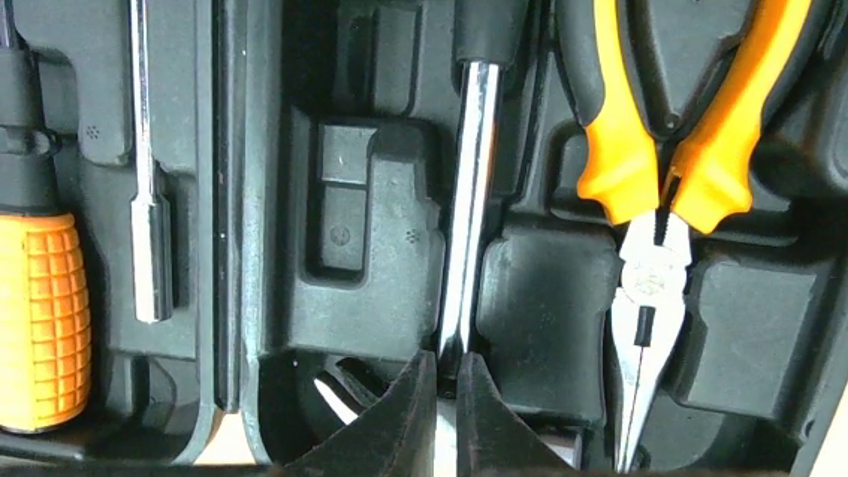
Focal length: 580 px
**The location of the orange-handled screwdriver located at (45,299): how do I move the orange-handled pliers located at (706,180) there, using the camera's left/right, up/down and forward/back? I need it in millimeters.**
left 170; down 27; forward 26

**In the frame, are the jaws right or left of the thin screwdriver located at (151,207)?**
right

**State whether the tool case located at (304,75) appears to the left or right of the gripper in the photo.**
left

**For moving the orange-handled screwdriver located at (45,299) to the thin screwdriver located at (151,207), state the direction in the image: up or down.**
up

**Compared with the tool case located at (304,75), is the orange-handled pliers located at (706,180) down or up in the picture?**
down

